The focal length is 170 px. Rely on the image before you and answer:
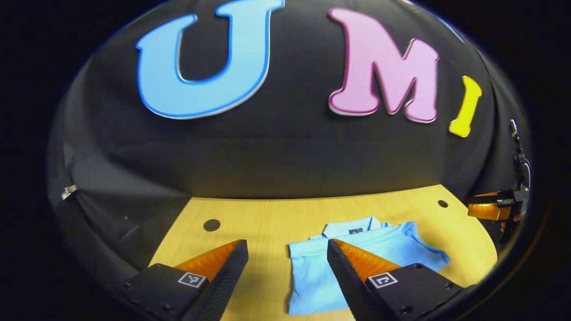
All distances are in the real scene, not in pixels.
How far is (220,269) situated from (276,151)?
298 mm

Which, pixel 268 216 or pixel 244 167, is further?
pixel 268 216

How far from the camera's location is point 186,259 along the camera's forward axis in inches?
10.90

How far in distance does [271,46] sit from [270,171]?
318mm

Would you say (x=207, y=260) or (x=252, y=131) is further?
(x=252, y=131)

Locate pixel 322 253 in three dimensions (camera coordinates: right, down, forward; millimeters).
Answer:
(82, 239, 310)

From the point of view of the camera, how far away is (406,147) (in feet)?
1.182

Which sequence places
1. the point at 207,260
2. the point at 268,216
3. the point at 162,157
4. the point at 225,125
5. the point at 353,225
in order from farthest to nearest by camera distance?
the point at 268,216, the point at 353,225, the point at 162,157, the point at 225,125, the point at 207,260

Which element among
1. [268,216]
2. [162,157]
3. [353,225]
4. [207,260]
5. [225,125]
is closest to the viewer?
[207,260]

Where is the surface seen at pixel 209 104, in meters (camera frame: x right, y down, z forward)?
(-0.141, -0.118, 0.265)

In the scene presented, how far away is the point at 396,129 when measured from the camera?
1.071 ft

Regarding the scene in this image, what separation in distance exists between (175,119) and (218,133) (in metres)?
0.108

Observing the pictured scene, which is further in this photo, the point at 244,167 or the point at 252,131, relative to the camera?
the point at 244,167

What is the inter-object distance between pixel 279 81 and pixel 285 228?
0.389 m

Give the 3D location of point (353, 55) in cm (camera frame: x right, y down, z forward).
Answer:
(12.5, -23.1, 23.0)

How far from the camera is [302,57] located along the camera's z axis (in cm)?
23.5

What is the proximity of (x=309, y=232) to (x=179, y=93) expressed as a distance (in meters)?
0.468

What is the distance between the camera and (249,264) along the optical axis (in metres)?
0.289

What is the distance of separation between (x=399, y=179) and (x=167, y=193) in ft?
2.563

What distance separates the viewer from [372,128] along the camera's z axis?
32.5cm

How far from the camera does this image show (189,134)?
0.307m

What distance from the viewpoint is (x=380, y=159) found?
386 mm

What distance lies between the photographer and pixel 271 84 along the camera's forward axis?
0.262 m
